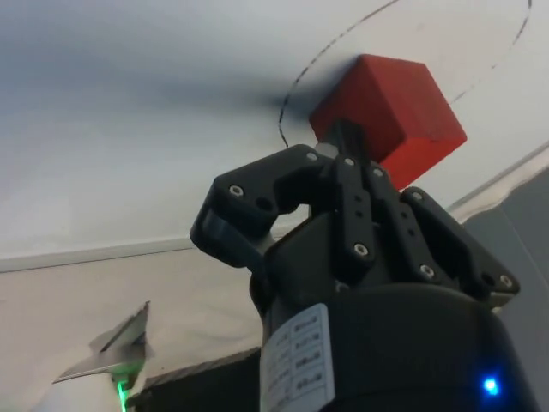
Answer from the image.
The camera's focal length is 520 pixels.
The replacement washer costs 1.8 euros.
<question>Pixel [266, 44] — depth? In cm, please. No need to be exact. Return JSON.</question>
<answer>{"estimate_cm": 24}</answer>
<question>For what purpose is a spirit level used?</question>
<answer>A spirit level is used to check whether a surface is perfectly horizontal or vertical.</answer>
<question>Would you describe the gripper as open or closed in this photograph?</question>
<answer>The gripper appears to be mostly closed, with its fingers drawn together.</answer>
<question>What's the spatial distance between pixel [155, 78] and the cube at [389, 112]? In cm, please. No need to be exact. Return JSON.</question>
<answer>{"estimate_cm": 10}</answer>
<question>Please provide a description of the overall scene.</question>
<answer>A black robotic gripper with visible screws and a glowing blue light reaches toward a red block on a white surface. A dark curved line is drawn on the surface around the block. Near the lower left, there is a shiny silver piece and a small green light.</answer>
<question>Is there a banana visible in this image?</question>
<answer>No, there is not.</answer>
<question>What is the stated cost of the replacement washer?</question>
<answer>The stated cost of the replacement washer is 1.8 euros.</answer>
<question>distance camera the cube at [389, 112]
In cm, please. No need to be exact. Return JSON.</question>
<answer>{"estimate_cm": 23}</answer>
